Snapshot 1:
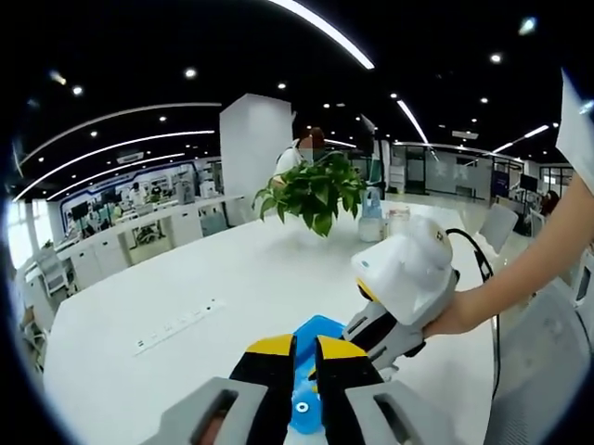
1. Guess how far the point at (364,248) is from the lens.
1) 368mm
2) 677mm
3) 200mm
2
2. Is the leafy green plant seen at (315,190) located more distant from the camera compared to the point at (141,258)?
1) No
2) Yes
1
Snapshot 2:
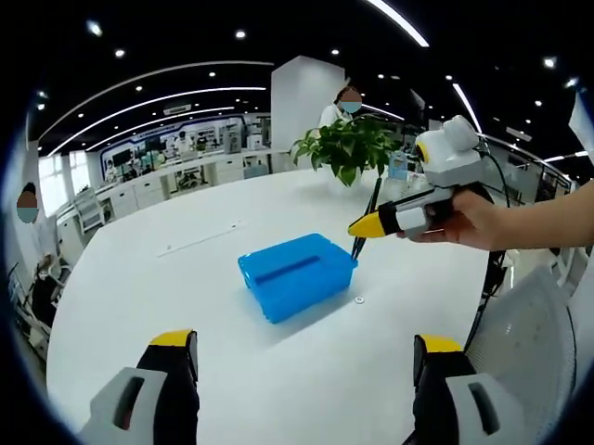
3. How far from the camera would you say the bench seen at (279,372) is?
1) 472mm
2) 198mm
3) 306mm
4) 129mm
2
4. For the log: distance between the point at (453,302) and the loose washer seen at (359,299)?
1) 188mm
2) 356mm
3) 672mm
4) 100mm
1
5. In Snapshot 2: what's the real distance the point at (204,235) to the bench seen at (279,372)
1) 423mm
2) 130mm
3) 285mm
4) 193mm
1
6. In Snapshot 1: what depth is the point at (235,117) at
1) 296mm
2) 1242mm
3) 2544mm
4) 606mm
3
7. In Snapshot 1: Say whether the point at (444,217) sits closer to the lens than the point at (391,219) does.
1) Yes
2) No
2
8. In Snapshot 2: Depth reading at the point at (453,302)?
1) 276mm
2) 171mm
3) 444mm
1
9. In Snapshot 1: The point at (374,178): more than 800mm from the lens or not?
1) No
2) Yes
2
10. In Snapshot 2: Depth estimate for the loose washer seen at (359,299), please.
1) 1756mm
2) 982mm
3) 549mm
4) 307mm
4
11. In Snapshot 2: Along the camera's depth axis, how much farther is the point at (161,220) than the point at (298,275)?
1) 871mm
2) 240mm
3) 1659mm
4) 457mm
2
